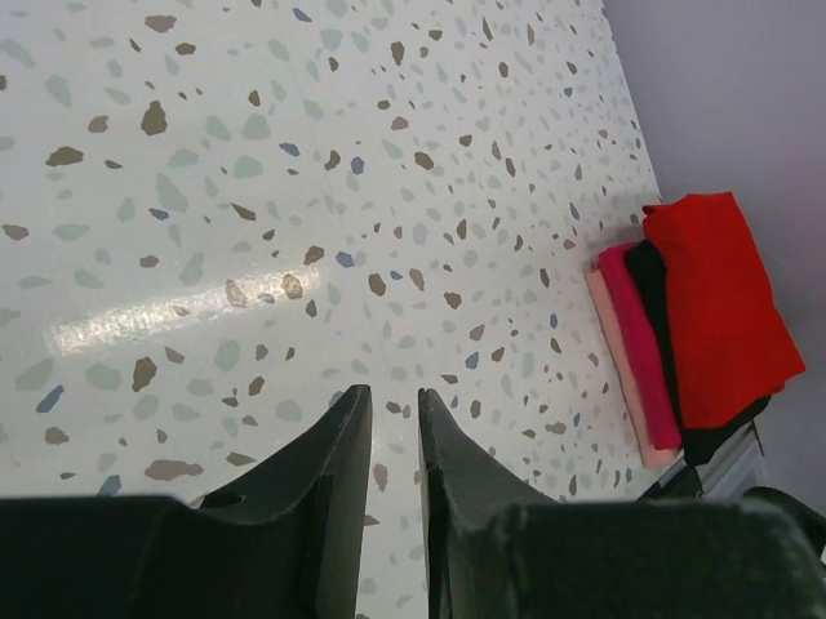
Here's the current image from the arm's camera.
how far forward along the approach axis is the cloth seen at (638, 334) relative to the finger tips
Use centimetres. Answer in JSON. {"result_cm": 25.4}
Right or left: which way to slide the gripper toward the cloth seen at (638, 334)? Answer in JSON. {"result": "right"}
